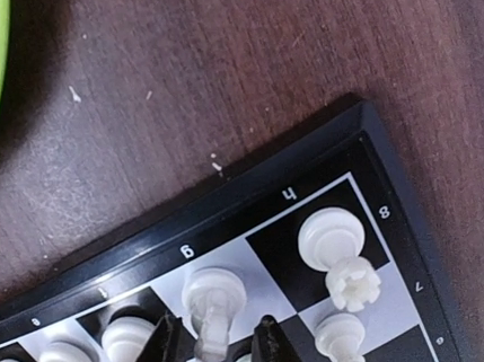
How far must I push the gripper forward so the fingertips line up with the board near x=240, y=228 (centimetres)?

1.7 centimetres

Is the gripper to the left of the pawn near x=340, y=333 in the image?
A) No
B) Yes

B

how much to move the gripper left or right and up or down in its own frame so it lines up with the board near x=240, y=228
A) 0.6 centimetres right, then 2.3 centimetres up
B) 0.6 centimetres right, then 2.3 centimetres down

A

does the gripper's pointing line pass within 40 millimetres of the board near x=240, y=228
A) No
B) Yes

B

